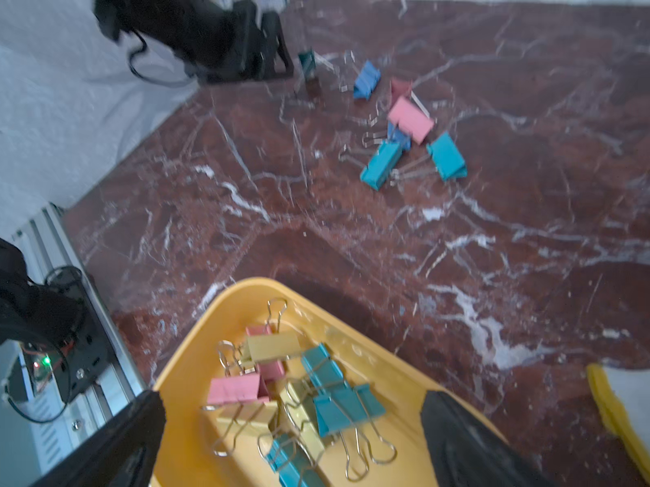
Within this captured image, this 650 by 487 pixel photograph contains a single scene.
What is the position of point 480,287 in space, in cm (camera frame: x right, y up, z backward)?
(13.9, -3.7, -26.9)

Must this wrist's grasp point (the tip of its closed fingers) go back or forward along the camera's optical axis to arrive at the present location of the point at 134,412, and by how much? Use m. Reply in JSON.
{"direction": "back", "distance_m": 0.020}

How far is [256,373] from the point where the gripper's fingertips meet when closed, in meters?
0.167

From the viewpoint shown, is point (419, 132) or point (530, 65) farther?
point (530, 65)

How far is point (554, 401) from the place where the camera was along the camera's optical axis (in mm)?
223

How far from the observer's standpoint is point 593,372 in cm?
22.1

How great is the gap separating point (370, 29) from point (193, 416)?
0.609 meters

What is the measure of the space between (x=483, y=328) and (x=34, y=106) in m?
0.735

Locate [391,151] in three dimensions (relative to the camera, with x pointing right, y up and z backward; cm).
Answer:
(7.5, 10.0, -33.3)

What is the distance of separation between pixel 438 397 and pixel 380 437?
0.166 metres

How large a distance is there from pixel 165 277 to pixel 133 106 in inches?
16.47

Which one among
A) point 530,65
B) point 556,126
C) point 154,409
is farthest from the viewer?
point 530,65

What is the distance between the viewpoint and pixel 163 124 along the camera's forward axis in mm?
530

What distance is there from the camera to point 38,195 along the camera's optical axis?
0.478 meters

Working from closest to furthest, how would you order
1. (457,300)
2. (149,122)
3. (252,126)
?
(457,300) < (252,126) < (149,122)

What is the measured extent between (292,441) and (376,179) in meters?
0.257

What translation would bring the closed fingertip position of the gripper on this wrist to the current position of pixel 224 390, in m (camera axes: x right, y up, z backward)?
(-0.077, -0.068, -0.135)

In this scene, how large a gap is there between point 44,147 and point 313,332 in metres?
0.608

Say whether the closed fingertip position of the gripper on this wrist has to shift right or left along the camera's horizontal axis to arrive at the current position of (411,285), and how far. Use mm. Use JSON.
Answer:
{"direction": "right", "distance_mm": 94}

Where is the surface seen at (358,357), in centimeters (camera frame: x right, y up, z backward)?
(2.6, -8.9, -23.4)

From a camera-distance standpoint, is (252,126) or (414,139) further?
(252,126)

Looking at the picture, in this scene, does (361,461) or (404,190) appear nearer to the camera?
(361,461)

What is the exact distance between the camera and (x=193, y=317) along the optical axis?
1.019 ft

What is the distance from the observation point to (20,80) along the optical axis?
0.400 m

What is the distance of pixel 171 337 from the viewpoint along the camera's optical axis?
12.02 inches

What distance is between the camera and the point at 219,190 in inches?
15.85

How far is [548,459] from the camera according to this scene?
20.9 centimetres
